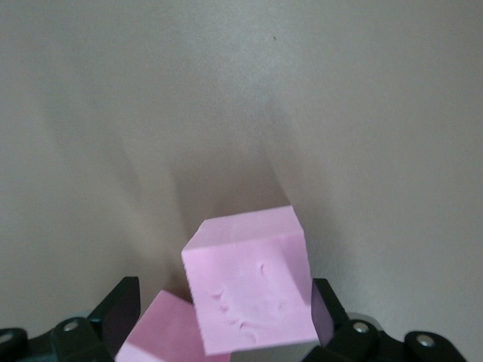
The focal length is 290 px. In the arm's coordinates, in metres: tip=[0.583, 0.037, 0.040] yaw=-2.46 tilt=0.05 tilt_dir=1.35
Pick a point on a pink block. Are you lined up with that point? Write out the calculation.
Pink block: pixel (249, 278)
Going straight down, the gripper lands at: (225, 294)
Offset right in the image ≈ 0.013 m
Offset up in the image ≈ 0.015 m
Image right, in the arm's axes = (cos(yaw), sin(yaw)) = (cos(-2.46), sin(-2.46)) = (-0.777, -0.630)
Image up, in the arm's axes = (-sin(yaw), cos(yaw)) = (0.630, -0.777)
Move = offset right × image right + offset up × image up = 0.013 × (-0.777, -0.630) + 0.015 × (0.630, -0.777) = (-0.001, -0.020) m
Goal = tip + move = (0.583, 0.037) + (-0.001, -0.020) = (0.582, 0.017) m
Length of the move = √((-0.001)² + (-0.020)²) = 0.02002 m
Lined up (within 0.02 m)? 0.02002 ≥ 0.02, so no
